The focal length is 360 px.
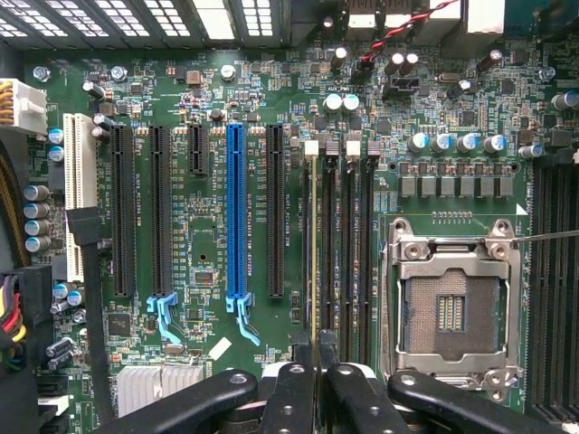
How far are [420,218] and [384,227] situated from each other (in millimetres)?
20

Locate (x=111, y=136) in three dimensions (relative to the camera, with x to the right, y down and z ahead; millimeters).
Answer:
(-92, -44, 183)

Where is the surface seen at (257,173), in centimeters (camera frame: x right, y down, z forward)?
(-1.7, -2.6, 19.2)

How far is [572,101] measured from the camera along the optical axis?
0.184m

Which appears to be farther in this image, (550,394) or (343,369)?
(550,394)

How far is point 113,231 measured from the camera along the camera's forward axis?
0.186m

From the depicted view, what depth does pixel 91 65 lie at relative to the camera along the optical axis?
18.9cm

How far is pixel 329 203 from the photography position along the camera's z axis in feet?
0.625

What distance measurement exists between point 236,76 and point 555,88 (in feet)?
0.564

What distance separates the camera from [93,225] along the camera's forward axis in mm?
177

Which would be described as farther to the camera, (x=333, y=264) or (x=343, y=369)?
(x=333, y=264)

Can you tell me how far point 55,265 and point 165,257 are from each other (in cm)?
6.2

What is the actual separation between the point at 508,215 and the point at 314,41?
0.141 meters

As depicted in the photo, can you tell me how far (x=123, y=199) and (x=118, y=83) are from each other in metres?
0.063

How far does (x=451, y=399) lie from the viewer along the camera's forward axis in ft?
0.288

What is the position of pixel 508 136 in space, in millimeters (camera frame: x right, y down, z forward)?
(119, -46, 191)

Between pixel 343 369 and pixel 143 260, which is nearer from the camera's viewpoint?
pixel 343 369

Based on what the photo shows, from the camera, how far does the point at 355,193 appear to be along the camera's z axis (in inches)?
7.50

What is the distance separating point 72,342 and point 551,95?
295mm

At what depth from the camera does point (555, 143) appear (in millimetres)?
185

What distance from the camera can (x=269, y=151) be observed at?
0.603 feet
